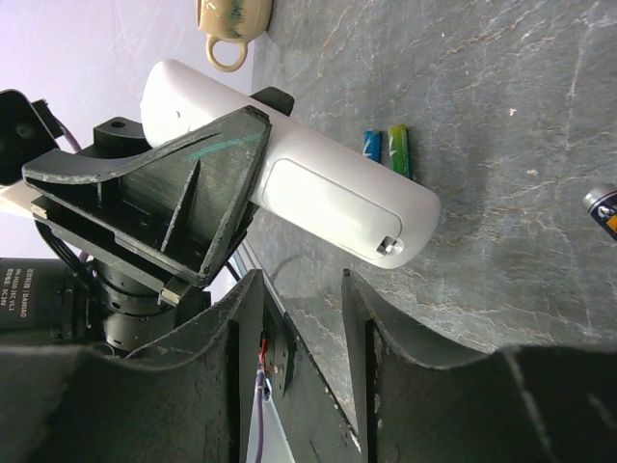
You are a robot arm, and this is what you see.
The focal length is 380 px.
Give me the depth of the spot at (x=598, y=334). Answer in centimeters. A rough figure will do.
12 centimetres.
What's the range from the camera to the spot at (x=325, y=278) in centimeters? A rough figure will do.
31 centimetres.
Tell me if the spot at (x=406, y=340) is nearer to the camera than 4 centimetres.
No.
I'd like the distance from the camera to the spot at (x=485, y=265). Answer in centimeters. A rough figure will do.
16 centimetres.
